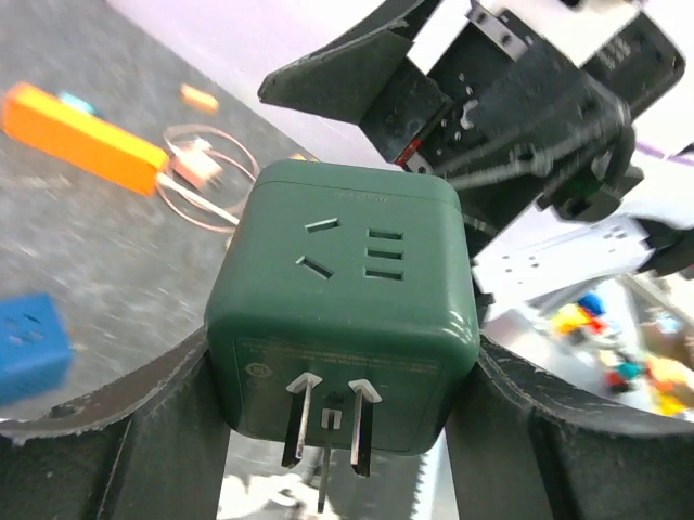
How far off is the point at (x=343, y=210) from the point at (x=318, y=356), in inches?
Best guess: 1.4 in.
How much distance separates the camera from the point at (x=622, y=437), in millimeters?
Estimated at 49 mm.
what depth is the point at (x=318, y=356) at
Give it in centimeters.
That's 9.7 cm.
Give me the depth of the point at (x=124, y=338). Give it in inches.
16.7 in from the camera.
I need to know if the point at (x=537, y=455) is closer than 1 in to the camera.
No
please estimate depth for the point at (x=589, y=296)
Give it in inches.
About 37.4 in.
